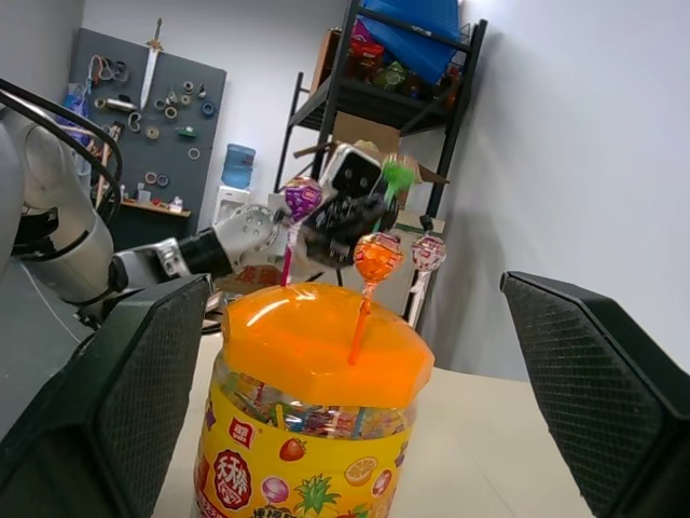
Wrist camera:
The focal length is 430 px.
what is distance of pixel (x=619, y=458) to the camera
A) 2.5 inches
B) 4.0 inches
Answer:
A
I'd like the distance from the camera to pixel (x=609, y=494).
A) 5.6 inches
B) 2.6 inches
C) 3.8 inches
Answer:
B
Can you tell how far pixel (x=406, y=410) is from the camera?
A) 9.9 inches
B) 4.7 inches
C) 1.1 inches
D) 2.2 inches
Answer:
A
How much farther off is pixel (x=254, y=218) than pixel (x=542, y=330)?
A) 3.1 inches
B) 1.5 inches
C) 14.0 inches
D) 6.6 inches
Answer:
C
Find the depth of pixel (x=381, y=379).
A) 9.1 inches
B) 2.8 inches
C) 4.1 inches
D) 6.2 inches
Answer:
A
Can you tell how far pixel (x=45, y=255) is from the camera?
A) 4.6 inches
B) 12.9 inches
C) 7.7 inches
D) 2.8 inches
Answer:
B
